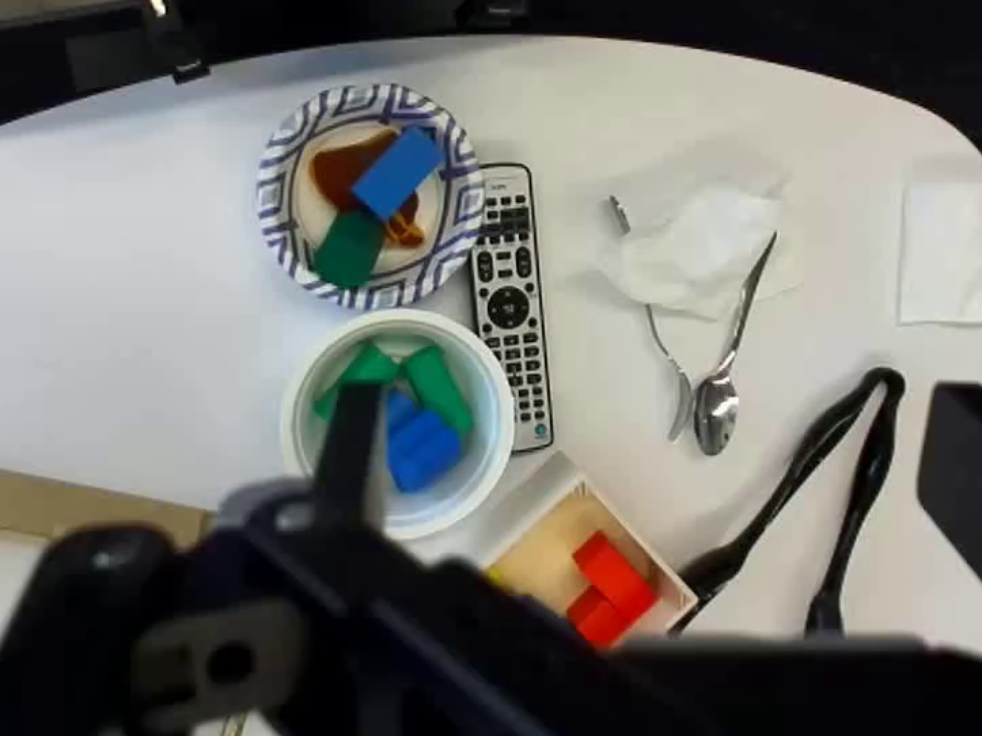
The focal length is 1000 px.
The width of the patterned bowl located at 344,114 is 15 cm.
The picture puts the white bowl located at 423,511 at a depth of 68 cm.
